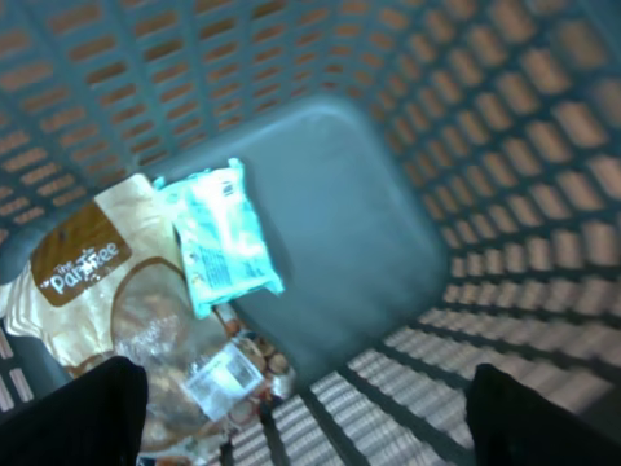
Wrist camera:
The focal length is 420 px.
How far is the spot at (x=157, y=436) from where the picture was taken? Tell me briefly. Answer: The z-distance from the camera to the spot at (x=157, y=436) is 30.1 centimeters.
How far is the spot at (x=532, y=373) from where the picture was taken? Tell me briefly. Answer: The z-distance from the camera to the spot at (x=532, y=373) is 20.7 centimeters.
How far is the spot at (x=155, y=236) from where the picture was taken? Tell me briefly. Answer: The z-distance from the camera to the spot at (x=155, y=236) is 33.7 centimeters.
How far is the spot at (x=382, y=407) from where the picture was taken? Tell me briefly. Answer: The z-distance from the camera to the spot at (x=382, y=407) is 25.2 centimeters.
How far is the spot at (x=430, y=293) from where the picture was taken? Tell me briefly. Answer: The z-distance from the camera to the spot at (x=430, y=293) is 39.2 centimeters.
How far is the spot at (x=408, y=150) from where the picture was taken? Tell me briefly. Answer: The z-distance from the camera to the spot at (x=408, y=150) is 37.9 centimeters.
